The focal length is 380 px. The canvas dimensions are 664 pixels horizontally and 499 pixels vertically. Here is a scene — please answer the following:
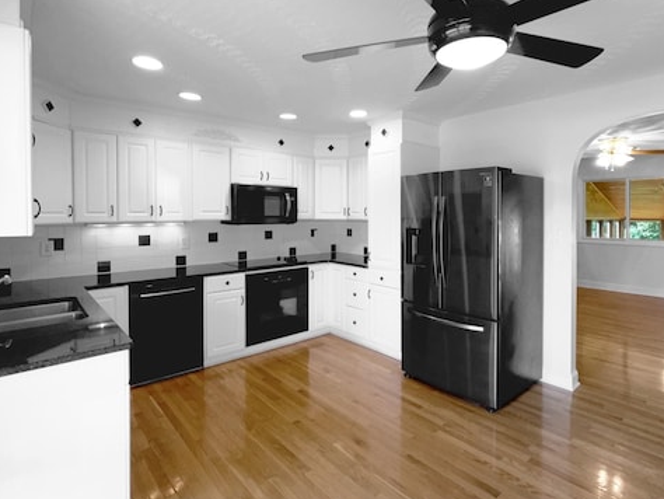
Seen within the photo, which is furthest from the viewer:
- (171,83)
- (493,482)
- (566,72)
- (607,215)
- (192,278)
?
(607,215)

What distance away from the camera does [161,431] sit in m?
2.70

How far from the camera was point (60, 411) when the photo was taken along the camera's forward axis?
5.18ft

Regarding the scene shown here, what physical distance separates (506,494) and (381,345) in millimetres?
2111

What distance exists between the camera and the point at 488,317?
9.13 feet

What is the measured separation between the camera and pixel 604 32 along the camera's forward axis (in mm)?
1992

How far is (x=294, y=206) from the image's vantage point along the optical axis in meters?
4.47

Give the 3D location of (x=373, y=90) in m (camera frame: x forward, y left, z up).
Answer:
(3.02, -0.34, 1.27)

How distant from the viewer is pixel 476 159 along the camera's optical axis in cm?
366

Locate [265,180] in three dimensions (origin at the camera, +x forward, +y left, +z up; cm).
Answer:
(439, 73, 79)

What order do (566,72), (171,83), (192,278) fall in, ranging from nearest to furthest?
(566,72) < (171,83) < (192,278)

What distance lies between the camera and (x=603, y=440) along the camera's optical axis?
7.73ft

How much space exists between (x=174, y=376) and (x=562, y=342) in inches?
135

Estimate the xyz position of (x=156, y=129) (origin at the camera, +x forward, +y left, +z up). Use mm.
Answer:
(3738, 1637, 1129)

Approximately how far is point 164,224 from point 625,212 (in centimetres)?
773

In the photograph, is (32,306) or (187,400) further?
(187,400)

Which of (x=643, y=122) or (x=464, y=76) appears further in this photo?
(x=643, y=122)

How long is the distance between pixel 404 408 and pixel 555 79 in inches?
107

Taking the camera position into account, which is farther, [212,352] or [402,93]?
[212,352]

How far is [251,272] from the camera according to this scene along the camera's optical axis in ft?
13.1

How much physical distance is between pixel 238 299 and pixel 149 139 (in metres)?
1.72

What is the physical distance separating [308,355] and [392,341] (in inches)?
35.4

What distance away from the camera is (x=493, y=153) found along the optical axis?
138 inches
